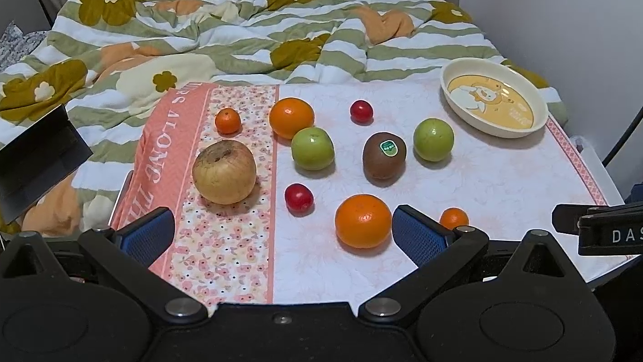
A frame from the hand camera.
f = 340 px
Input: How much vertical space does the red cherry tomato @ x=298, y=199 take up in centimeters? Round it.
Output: 2 centimeters
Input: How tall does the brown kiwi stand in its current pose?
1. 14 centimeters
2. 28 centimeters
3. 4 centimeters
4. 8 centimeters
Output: 3.
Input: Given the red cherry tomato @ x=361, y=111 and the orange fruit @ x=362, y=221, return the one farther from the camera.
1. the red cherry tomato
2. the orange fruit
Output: 1.
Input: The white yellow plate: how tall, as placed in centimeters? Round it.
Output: 3 centimeters
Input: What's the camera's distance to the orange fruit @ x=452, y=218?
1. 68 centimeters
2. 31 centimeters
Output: 2.
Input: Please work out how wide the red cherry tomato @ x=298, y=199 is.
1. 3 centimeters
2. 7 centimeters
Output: 1.
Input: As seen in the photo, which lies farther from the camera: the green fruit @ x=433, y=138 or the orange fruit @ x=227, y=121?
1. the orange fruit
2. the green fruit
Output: 1.
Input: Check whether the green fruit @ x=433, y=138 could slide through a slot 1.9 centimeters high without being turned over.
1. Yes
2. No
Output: 2.
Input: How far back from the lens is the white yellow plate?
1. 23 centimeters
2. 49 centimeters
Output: 2.
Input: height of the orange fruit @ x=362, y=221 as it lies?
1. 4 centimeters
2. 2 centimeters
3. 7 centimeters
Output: 1.
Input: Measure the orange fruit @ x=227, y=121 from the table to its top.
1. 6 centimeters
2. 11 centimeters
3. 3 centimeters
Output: 3.
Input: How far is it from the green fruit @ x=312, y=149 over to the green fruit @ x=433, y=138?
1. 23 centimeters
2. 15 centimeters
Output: 2.
